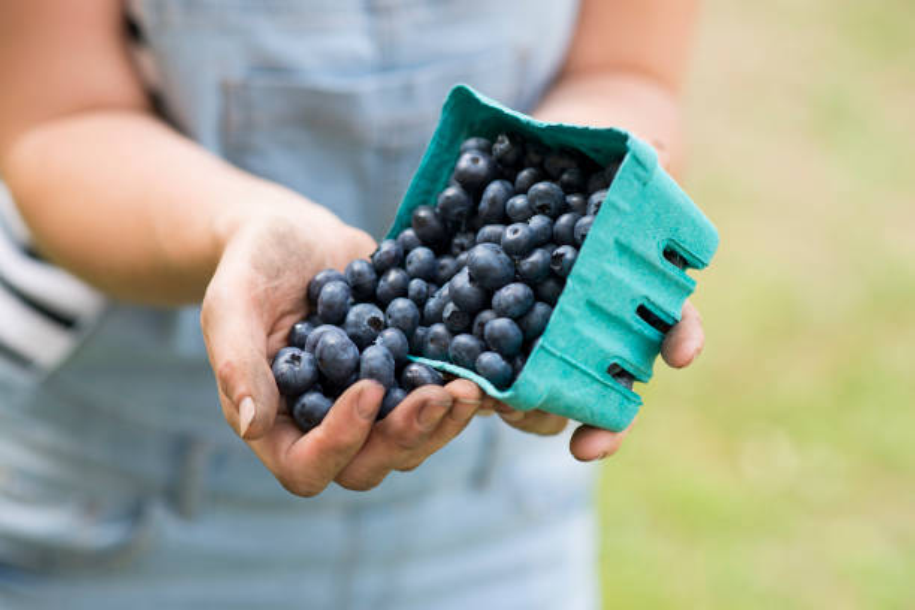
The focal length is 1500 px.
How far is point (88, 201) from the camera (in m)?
0.646
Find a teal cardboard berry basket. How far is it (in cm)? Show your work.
Location: (601, 274)
Edge pixels: (464, 85), (637, 411)
Apparent size = √((637 − 464)² + (411 − 85)²) = 369 px
Physical size ≈ 13.5 cm
Distance from the camera = focal length × physical size / apparent size = 1500 × 13.5 / 369 = 54.9 cm
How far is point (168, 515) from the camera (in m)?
0.693
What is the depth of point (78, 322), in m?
0.678
